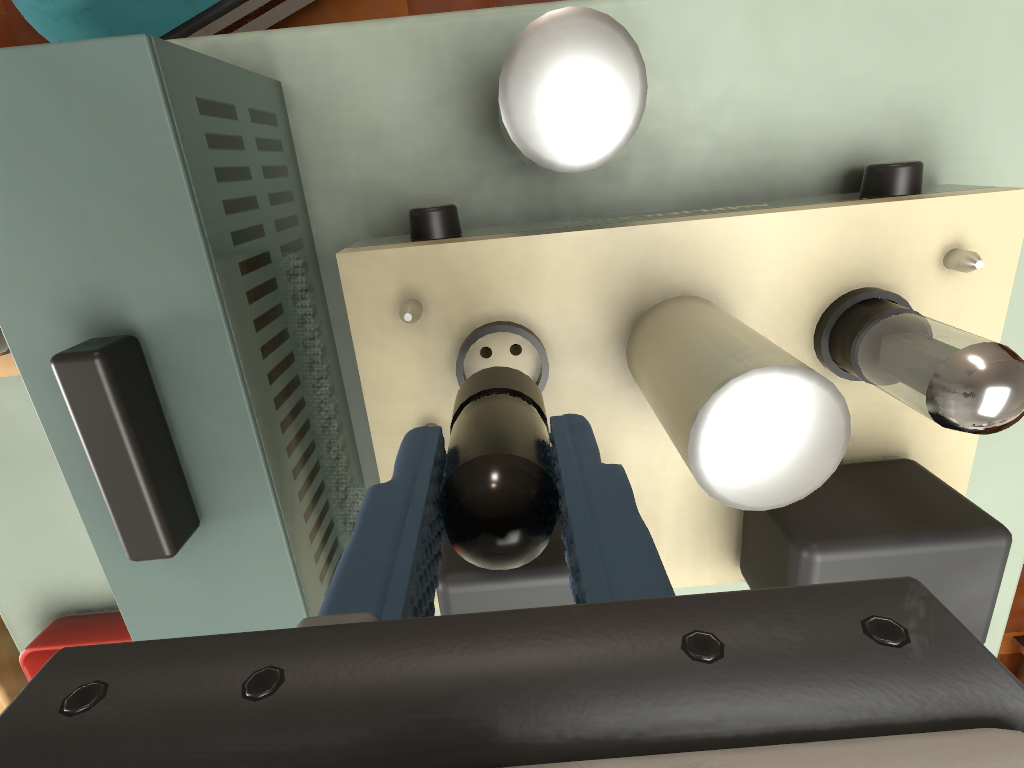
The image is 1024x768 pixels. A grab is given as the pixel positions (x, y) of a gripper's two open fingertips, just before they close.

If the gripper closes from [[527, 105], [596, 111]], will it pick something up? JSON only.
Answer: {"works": false, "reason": "too_narrow"}

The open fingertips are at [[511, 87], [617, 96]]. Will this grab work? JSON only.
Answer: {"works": false, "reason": "too_narrow"}

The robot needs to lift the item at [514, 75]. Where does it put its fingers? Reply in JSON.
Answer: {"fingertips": [[501, 12], [619, 182]]}

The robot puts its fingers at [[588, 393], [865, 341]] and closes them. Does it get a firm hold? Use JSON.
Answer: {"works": true}

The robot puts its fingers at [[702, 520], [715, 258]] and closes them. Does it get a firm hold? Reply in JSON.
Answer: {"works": true}

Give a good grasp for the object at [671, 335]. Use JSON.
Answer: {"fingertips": [[649, 466], [815, 326]]}

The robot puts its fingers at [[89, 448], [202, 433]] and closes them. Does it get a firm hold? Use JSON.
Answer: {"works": true}

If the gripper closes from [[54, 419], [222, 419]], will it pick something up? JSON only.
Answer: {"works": true}

